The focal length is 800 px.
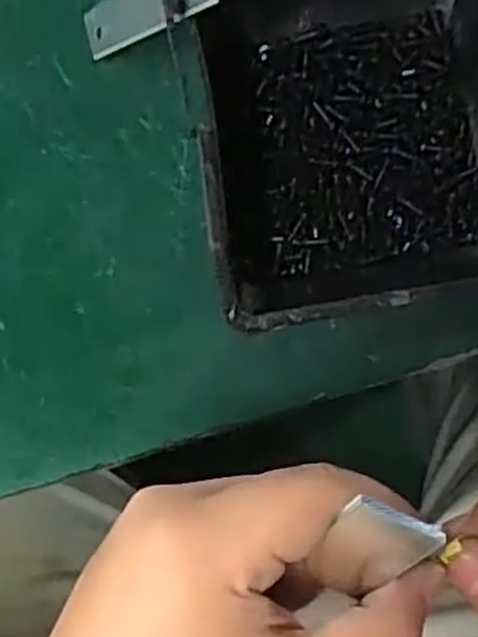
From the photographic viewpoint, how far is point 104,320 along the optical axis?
0.312 meters

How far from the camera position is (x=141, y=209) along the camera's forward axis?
1.056 feet

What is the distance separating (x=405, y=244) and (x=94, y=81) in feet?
0.446

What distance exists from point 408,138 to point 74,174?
127 millimetres

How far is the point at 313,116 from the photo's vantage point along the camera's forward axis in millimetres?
318

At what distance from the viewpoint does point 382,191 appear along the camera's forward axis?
31.2 cm

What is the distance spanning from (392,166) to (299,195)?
3.7 centimetres

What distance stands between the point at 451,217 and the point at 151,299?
0.378 ft

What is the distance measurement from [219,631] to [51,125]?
218 mm

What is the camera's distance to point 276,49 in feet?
1.066

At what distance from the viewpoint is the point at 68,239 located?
1.048ft

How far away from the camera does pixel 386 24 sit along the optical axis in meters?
0.330

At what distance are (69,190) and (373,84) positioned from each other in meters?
0.121

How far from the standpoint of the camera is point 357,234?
12.12 inches

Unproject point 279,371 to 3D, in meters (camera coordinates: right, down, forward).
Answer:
(0.015, 0.021, 0.307)

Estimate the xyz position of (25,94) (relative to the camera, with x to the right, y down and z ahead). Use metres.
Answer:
(-0.084, -0.085, 0.332)

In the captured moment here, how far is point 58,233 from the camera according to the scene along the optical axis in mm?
320

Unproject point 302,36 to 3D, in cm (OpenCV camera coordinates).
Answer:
(2.3, -10.3, 32.7)
